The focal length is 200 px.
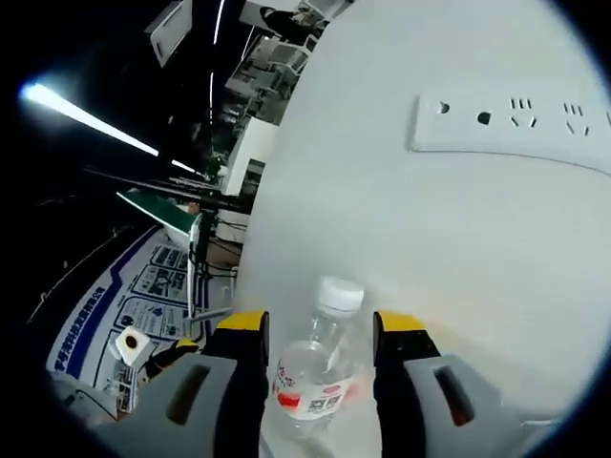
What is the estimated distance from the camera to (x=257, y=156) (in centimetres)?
175.1

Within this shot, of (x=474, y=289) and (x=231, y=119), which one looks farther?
(x=231, y=119)

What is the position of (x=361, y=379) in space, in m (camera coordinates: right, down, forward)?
(0.035, 0.126, 0.122)

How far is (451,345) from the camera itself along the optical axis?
0.257 ft

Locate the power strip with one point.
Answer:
(516, 129)

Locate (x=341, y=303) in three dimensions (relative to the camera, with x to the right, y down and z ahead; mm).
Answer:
(15, 50, 116)

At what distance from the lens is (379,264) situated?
143 mm

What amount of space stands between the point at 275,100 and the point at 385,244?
16.828 ft

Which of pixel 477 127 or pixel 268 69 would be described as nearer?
pixel 477 127

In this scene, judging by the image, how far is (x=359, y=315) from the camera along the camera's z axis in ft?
0.480

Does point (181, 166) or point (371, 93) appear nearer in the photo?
point (371, 93)

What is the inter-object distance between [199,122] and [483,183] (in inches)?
213.14

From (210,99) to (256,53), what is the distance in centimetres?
161.4

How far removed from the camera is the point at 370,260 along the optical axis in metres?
0.151

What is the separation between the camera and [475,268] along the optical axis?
0.081 metres

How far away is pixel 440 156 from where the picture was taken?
4.46 inches

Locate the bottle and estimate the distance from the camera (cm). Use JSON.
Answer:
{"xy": [313, 372], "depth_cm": 10.4}

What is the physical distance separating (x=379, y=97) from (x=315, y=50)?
0.514 meters

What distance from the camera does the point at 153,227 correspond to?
11.728ft
